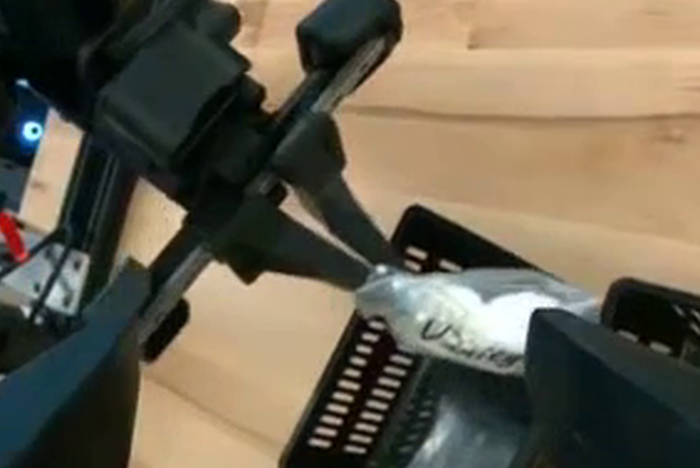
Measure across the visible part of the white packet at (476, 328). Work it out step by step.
Actual span ~ 3.8 cm
Edges: (476, 367), (477, 270)
Span in pixels = sqrt((477 - 476)**2 + (367 - 270)**2) = 97 px
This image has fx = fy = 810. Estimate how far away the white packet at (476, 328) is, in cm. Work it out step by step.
Distance = focal length * actual span / span in pixels = 810 * 3.8 / 97 = 31.7 cm
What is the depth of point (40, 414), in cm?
7.5
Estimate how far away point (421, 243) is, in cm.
40.3
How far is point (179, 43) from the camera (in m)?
0.289
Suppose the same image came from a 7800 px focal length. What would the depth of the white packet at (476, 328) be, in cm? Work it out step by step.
Distance = focal length * actual span / span in pixels = 7800 * 3.8 / 97 = 305.6 cm
